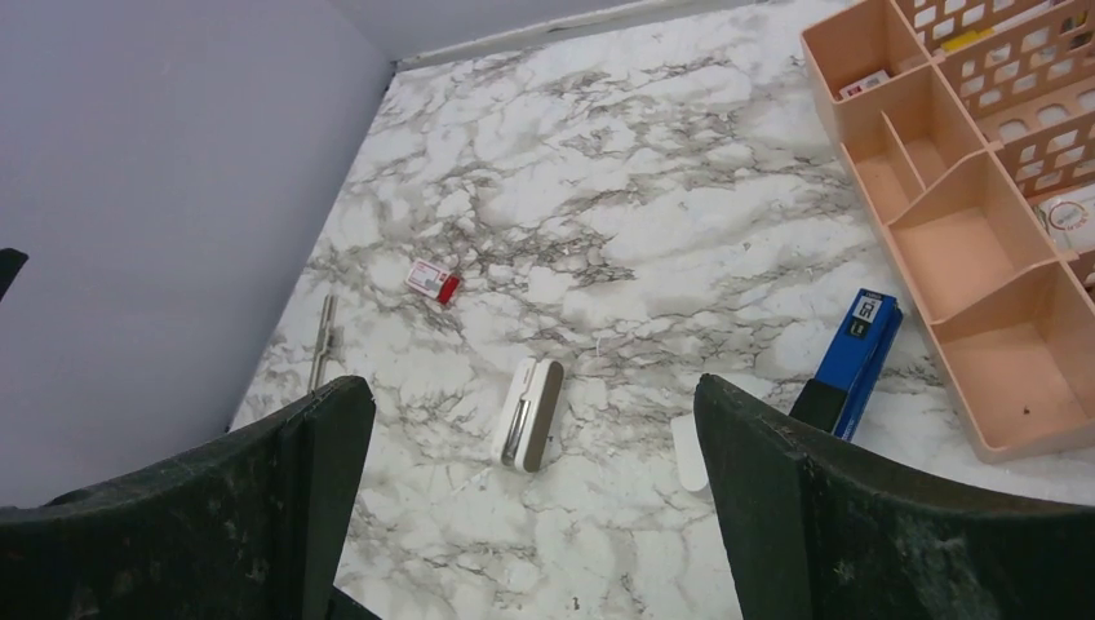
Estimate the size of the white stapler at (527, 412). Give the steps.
Real span ≈ 10.0 cm
Endpoints: (512, 467), (542, 359)
Span in the image = √((542 - 512)² + (467 - 359)²) = 112 px
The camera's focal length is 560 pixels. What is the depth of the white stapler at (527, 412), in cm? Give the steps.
Distance from the camera = focal length × real span / span in the image = 560 × 10.0 / 112 = 50.0 cm
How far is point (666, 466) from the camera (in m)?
0.448
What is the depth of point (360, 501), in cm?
60.3
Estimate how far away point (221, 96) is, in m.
0.774
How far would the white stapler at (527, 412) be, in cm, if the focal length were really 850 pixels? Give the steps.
Distance from the camera = focal length × real span / span in the image = 850 × 10.0 / 112 = 75.9 cm
